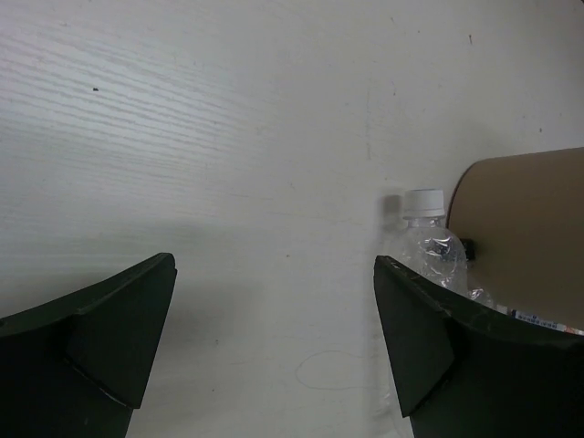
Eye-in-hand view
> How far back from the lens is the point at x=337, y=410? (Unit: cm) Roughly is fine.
Somewhere near 29 centimetres.
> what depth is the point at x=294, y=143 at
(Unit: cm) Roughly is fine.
That's 25 centimetres.
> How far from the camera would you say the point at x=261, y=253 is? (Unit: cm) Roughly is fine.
Roughly 24 centimetres.
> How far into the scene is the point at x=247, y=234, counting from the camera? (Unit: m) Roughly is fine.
Roughly 0.23 metres from the viewpoint.
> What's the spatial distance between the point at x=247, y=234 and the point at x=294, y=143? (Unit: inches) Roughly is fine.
About 3 inches, straight-line.
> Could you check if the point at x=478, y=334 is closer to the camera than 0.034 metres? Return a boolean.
false
